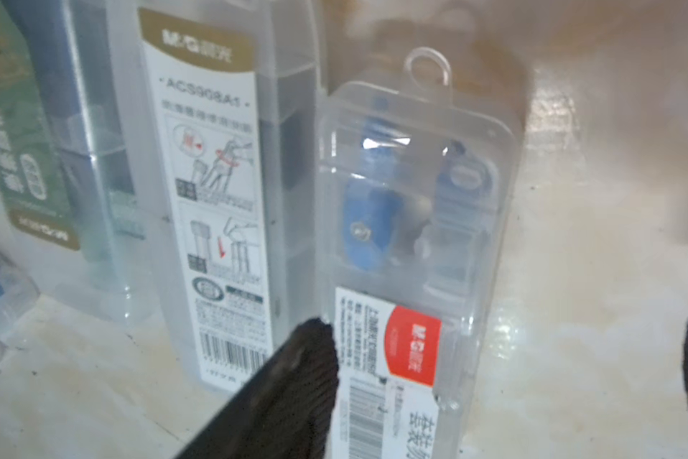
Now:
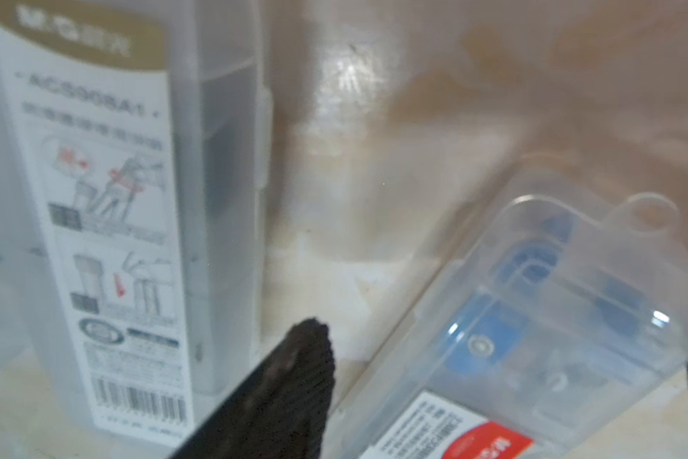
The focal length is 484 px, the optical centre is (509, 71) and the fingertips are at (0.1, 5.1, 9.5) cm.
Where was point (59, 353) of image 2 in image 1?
[178, 309]
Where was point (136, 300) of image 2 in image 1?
[233, 260]
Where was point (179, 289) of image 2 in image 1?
[263, 249]
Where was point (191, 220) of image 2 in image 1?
[271, 189]
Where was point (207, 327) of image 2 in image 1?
[283, 285]
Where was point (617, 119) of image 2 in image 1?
[603, 105]
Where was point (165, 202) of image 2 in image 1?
[253, 175]
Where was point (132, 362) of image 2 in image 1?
[229, 317]
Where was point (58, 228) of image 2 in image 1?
[181, 199]
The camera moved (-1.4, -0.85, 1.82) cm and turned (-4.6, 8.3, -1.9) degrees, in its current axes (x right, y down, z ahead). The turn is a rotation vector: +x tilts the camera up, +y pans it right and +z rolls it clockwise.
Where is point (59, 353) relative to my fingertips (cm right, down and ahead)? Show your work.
Match in image 1: (178, 309)
Lens distortion: small
Without the rotation = (178, 309) rotated by (4.6, -8.3, 1.9) degrees = (70, 275)
Parallax in y = 275 - 353 = -78 px
Pixels from centre = 275 - 71 = 204 px
Depth = (focal length · move down - pixels from centre · move ahead) / parallax = (484 · (-0.85) - 204 · 1.82) / (-78) = (-411.4 - 371.28) / (-78) = -782.68 / (-78) = 10.0 cm
Right of the camera ≈ -9.3 cm
Down from the camera ≈ 5.5 cm
Offset = (right, down, depth) - fingertips = (-9.3, 5.5, 10.0) - (0.1, 5.1, 9.5) = (-9.4, 0.4, 0.5) cm
Between the fingers? no
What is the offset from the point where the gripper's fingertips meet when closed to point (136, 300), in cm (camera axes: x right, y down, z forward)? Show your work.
Match in image 1: (233, 260)
Lens distortion: small
Without the rotation = (233, 260) rotated by (4.6, -8.3, 1.9) degrees = (135, 222)
Parallax in y = 222 - 300 = -78 px
Pixels from centre = 222 - 71 = 151 px
Depth = (focal length · move down - pixels from centre · move ahead) / parallax = (484 · (-0.85) - 151 · 1.82) / (-78) = (-411.4 - 274.82) / (-78) = -686.22 / (-78) = 8.8 cm
Right of the camera ≈ -6.8 cm
Down from the camera ≈ 3.9 cm
Offset = (right, down, depth) - fingertips = (-6.8, 3.9, 8.8) - (0.1, 5.1, 9.5) = (-6.9, -1.2, -0.7) cm
Between the fingers? no
